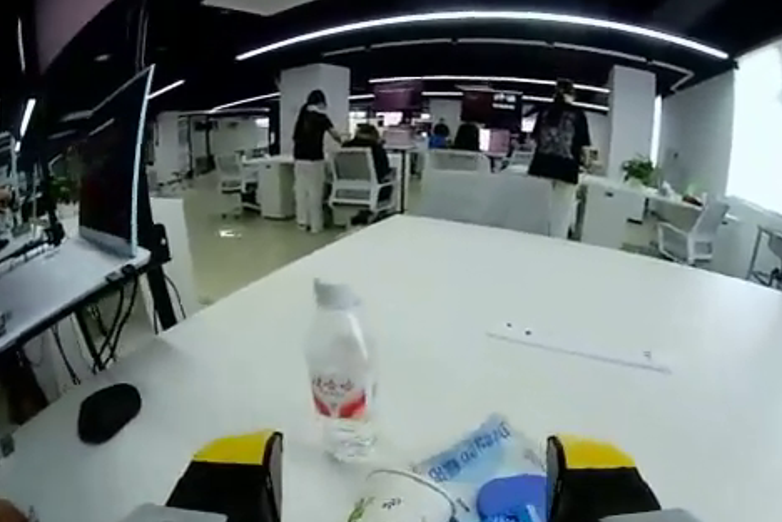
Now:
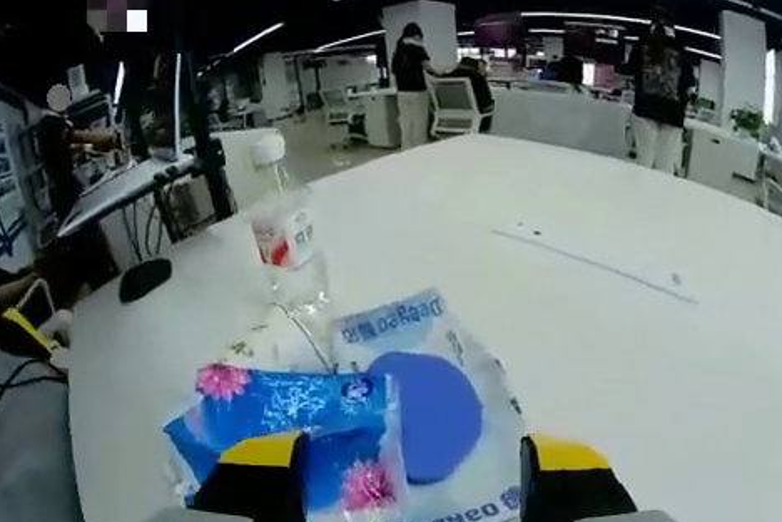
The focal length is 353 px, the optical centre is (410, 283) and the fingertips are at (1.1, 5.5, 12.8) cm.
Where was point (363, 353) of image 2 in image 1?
[461, 489]
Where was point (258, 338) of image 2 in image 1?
[396, 515]
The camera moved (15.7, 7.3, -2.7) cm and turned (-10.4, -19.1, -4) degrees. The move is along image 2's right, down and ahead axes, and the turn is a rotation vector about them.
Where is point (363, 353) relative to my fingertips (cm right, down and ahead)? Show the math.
Match in image 1: (461, 489)
Lens distortion: large, but it mostly cancels out here
With the camera's turn undone = (461, 489) rotated by (10.4, 19.1, 4) degrees = (568, 433)
Shift in x = 568 - 363 = 205 px
Pixels from centre = 568 - 410 = 158 px
Depth = (focal length × move right - pixels from centre × move ahead) / shift = (353 × 15.7 - 158 × (-2.7)) / 205 = (5542.1 - (-426.6)) / 205 = 5968.7 / 205 = 29.1 cm
Right of the camera = (x - centre x) × depth / focal length = (363 - 410) × 29.1 / 353 = -3.9 cm
Down from the camera = (y - centre y) × depth / focal length = (353 - 283) × 29.1 / 353 = 5.8 cm
Offset = (right, down, depth) - fingertips = (-3.9, 5.8, 29.1) - (1.1, 5.5, 12.8) = (-5.0, 0.3, 16.3) cm
Between the fingers? no
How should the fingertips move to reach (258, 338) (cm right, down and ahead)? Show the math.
Match in image 1: (396, 515)
Lens distortion: large, but it mostly cancels out here
With the camera's turn undone = (396, 515) rotated by (10.4, 19.1, 4) degrees = (499, 441)
Shift in x = 499 - 258 = 241 px
Pixels from centre = 499 - 410 = 89 px
Depth = (focal length × move right - pixels from centre × move ahead) / shift = (353 × 15.7 - 89 × (-2.7)) / 241 = (5542.1 - (-240.3)) / 241 = 5782.4 / 241 = 24.0 cm
Right of the camera ≈ -11.2 cm
Down from the camera ≈ 4.0 cm
Offset = (right, down, depth) - fingertips = (-11.2, 4.0, 24.0) - (1.1, 5.5, 12.8) = (-12.3, -1.5, 11.2) cm
Between the fingers? no
